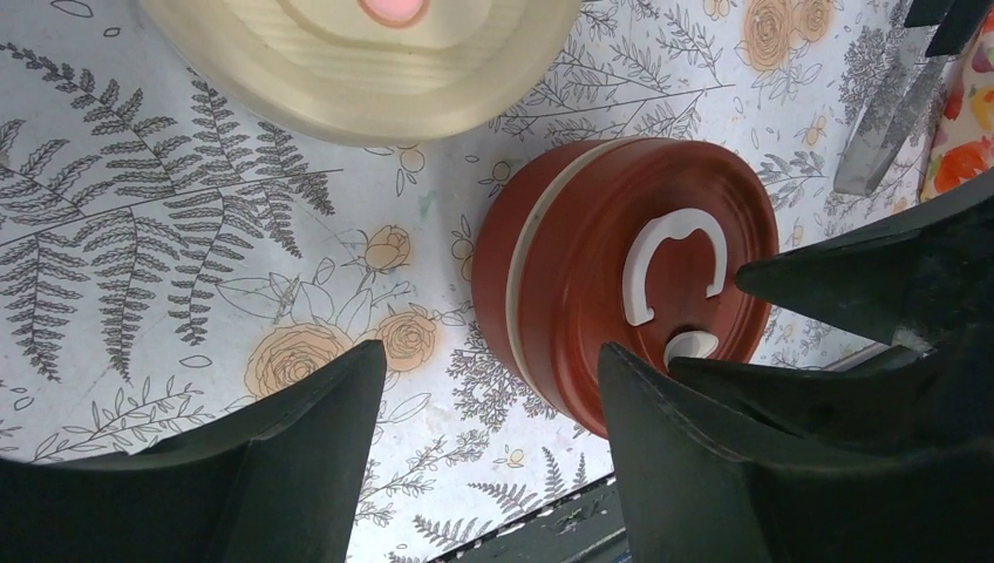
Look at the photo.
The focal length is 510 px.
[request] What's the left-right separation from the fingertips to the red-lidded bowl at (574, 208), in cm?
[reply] 2.6 centimeters to the right
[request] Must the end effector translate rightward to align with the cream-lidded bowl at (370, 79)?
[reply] no
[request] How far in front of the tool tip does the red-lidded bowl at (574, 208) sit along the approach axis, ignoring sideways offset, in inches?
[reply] 1.7 inches
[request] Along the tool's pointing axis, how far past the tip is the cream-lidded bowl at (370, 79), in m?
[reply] 0.035 meters
